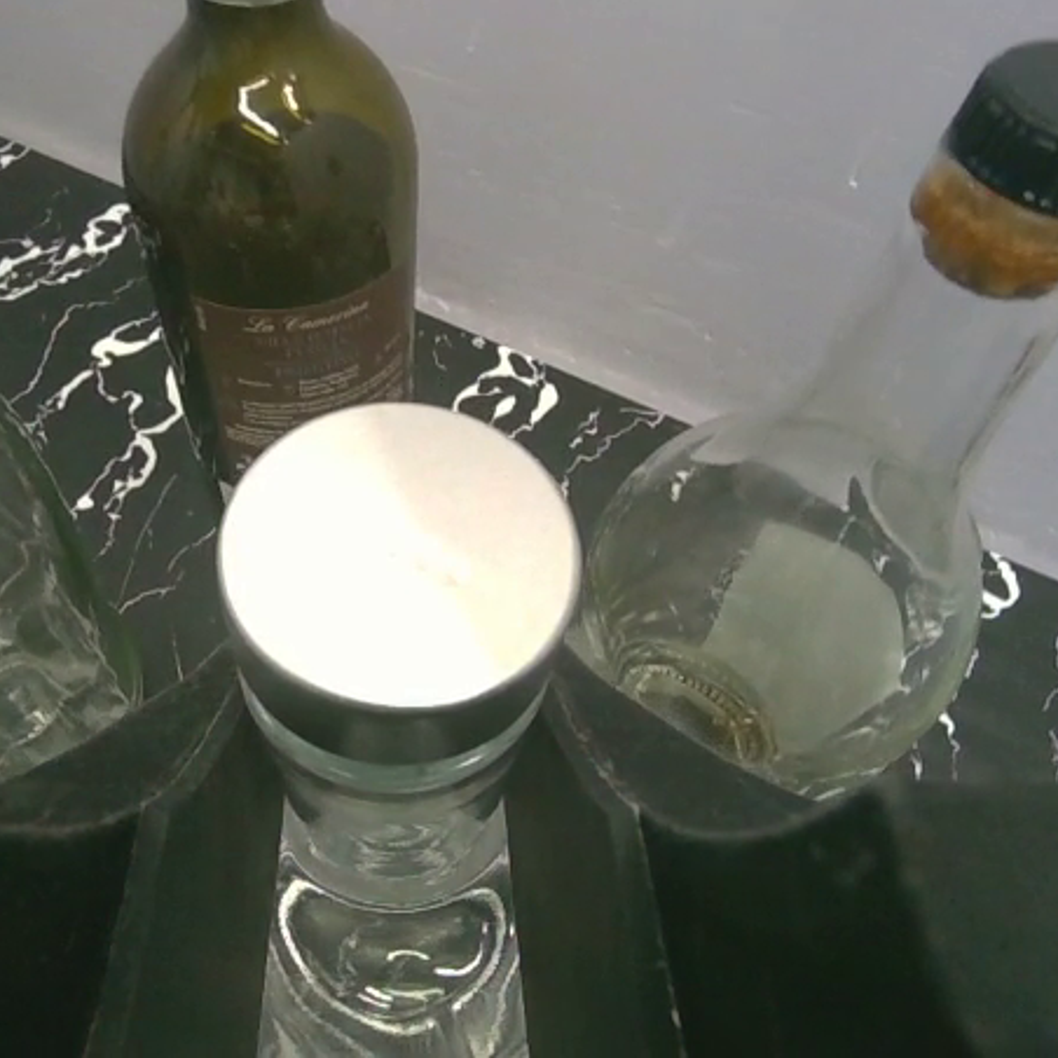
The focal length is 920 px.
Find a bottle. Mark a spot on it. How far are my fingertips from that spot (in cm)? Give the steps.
Where the fingertips would meet: at (397, 627), depth ≈ 14.9 cm
Bottle: at (268, 127), depth ≈ 20.2 cm
Forward = object depth − fingertip depth = 20.2 − 14.9 = 5.3 cm
Right of the fingertips ≈ -2.9 cm
Down from the fingertips ≈ -10.3 cm
Distance = √(forward² + right² + down²) = √(5.3² + (-2.9)² + (-10.3)²) = 11.9 cm
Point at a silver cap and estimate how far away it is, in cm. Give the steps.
Location: (401, 555)
Edge pixels: (221, 582), (579, 582)
Apparent span = 579 − 221 = 358 px
True span ≈ 3.5 cm
Distance = focal length × true span ÷ apparent span = 920 × 3.5 ÷ 358 = 9.0 cm
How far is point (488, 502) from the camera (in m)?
0.095
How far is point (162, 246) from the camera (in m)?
0.226
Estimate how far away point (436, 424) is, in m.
0.100
